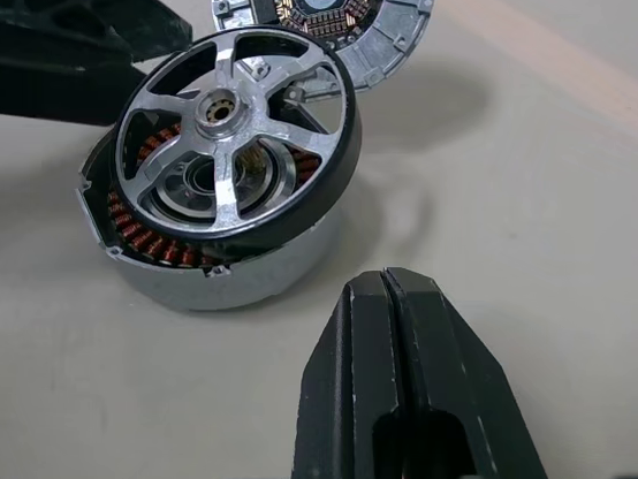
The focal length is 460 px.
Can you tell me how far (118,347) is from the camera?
6.31 inches

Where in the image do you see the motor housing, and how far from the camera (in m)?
(215, 276), 0.142 m

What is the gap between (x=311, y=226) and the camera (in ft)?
0.460

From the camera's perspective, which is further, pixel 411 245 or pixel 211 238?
pixel 411 245

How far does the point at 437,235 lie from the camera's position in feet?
0.596

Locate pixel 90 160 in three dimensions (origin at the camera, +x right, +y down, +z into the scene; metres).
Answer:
(-0.083, -0.029, 0.165)

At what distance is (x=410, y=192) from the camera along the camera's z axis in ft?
0.641

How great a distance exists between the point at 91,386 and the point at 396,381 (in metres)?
0.128

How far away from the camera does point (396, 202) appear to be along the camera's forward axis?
0.630ft

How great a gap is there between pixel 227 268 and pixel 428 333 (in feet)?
0.276

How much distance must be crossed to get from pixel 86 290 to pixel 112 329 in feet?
0.070

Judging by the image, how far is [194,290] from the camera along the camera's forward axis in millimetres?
149

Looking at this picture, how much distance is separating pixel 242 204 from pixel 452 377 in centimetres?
8.9

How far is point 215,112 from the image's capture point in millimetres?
140

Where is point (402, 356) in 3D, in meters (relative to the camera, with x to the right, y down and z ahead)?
(0.013, 0.018, 0.070)

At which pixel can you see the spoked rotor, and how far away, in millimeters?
(237, 144), 138 millimeters

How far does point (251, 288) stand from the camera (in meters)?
0.151
